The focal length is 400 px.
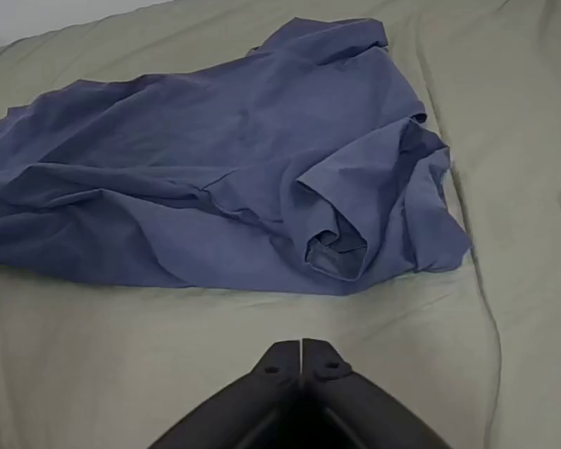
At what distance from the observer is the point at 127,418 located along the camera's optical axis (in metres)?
0.225

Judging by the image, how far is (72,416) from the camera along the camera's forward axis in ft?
0.743

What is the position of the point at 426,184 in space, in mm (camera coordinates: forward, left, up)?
(258, -99, 26)

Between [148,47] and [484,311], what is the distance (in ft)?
2.225

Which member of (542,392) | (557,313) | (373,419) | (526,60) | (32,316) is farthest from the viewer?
(526,60)

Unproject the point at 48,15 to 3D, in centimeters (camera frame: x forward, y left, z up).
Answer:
(108.4, 79.9, 68.1)

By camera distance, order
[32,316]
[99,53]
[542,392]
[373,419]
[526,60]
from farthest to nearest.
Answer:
1. [99,53]
2. [526,60]
3. [32,316]
4. [542,392]
5. [373,419]

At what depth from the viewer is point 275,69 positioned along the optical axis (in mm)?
440

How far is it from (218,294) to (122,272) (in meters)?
0.079

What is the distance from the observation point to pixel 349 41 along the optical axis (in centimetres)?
46.4

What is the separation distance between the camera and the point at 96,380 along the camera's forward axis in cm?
24.5

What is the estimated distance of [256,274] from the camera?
27.9 cm

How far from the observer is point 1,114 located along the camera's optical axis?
58.7 cm

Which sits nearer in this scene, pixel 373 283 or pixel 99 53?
pixel 373 283

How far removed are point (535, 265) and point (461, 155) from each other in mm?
130

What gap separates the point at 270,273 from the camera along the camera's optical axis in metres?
0.278

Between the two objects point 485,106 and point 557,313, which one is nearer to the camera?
point 557,313

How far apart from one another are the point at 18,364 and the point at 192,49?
0.538 meters

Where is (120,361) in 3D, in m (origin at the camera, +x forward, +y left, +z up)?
(0.253, 0.109, -0.096)

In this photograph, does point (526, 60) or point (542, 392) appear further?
point (526, 60)

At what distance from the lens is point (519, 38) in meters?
0.475

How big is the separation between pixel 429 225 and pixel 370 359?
0.095 metres
